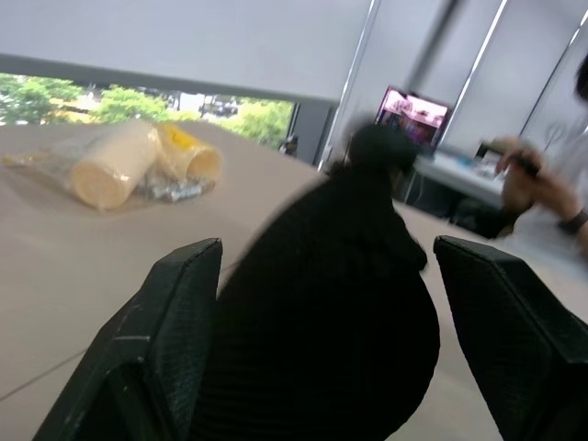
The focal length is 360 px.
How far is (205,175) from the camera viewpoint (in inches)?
16.51

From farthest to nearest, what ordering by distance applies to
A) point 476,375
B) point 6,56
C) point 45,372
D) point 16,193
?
1. point 6,56
2. point 16,193
3. point 45,372
4. point 476,375

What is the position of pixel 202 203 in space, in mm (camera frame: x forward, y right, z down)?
(401, -101, -20)

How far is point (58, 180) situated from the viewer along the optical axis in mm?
321

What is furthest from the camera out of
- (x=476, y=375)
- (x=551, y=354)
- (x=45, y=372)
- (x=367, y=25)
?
(x=367, y=25)

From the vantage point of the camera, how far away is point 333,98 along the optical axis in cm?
130.6

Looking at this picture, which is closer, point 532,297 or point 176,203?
point 532,297

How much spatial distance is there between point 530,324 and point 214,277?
0.07 metres

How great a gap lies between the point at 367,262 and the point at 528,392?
45mm

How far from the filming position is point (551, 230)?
0.89m

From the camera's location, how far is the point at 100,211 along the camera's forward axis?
33.3cm

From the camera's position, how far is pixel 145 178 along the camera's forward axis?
36.0cm

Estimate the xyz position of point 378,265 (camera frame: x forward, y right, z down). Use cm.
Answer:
(9.7, 2.3, 1.2)

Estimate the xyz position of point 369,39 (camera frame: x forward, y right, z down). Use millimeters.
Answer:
(1278, 269, -650)

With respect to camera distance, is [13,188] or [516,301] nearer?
[516,301]

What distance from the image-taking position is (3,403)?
0.540 feet

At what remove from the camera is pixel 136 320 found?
0.06 meters

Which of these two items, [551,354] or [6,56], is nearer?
[551,354]

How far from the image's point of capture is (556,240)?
2.899 feet

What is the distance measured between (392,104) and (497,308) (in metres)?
1.47

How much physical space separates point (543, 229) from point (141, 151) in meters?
0.95

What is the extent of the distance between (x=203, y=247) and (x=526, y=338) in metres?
0.07
